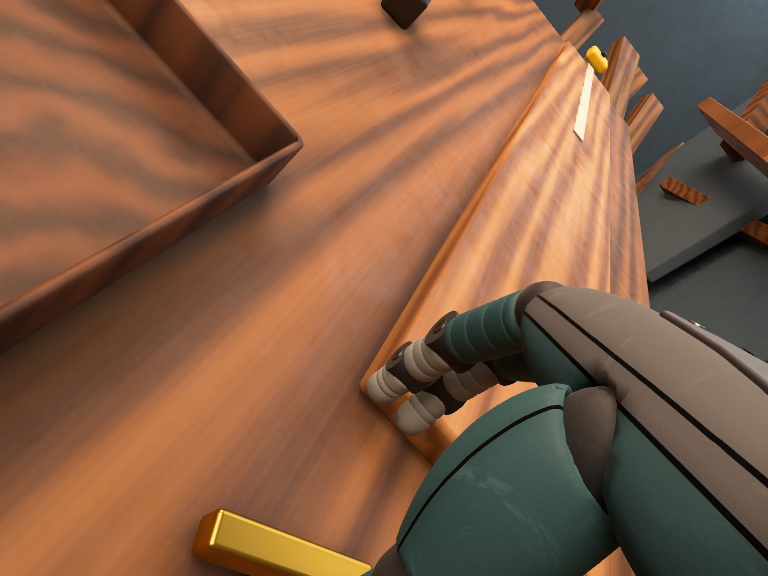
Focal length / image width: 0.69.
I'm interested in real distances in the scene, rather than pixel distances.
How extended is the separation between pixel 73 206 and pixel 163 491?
0.13m

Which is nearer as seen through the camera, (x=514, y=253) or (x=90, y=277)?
(x=90, y=277)

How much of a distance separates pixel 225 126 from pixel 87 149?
0.09 metres

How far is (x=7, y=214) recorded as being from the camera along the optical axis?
0.694ft

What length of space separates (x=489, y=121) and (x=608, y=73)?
1.71 metres

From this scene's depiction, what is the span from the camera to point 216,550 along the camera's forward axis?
0.630ft

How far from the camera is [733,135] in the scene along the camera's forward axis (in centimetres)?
154.8

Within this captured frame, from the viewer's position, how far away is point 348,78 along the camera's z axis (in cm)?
49.2

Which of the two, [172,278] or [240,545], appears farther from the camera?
[172,278]

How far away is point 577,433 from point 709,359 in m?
0.02

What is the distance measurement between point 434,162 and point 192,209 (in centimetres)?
34.1

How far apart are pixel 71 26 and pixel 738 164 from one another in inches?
83.77

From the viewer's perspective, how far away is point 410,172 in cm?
48.4

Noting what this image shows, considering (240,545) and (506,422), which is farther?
(240,545)

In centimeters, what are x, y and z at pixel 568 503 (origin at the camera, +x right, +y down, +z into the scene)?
(2.4, 2.8, 7.0)

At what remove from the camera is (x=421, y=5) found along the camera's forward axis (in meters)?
0.64

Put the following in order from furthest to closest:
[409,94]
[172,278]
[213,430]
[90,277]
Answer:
[409,94]
[172,278]
[213,430]
[90,277]

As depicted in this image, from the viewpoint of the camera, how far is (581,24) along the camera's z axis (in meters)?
2.25

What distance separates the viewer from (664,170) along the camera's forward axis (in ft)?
7.57

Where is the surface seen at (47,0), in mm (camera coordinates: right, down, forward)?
(-178, -152, 282)

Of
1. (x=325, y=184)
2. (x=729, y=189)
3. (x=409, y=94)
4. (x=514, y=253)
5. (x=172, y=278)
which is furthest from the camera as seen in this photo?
(x=729, y=189)

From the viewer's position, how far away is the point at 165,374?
0.23m

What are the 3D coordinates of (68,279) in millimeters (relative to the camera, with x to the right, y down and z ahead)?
(-105, -3, 178)
